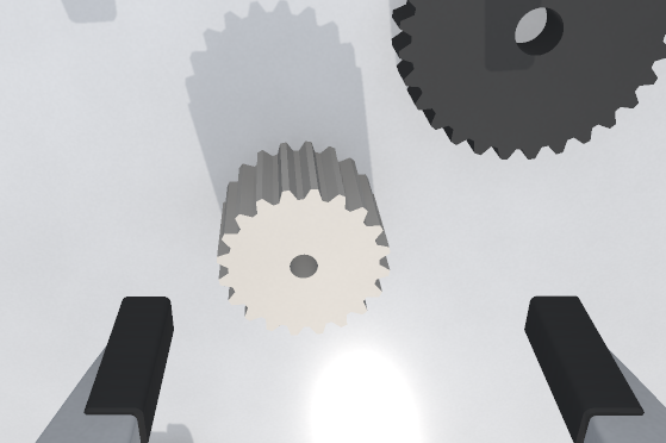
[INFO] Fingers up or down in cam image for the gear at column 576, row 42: Up.
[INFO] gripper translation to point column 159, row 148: 0.04 m to the left, 0.02 m up, 0.04 m forward.
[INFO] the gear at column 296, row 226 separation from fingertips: 0.02 m.
